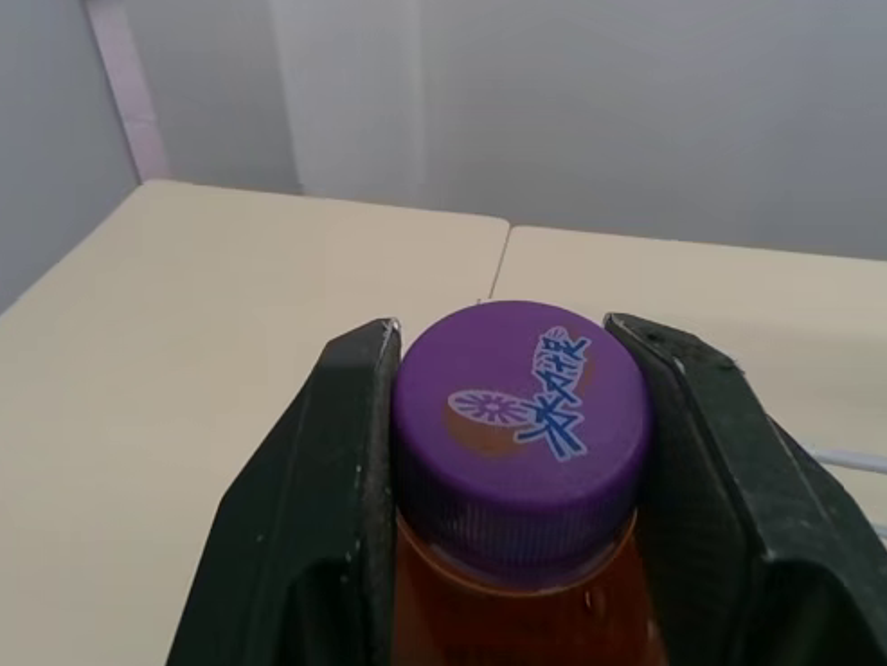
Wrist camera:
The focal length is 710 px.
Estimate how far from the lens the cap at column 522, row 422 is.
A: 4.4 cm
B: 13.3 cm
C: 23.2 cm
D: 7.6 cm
D
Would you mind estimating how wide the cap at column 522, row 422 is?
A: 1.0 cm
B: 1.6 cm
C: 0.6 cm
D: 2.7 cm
D
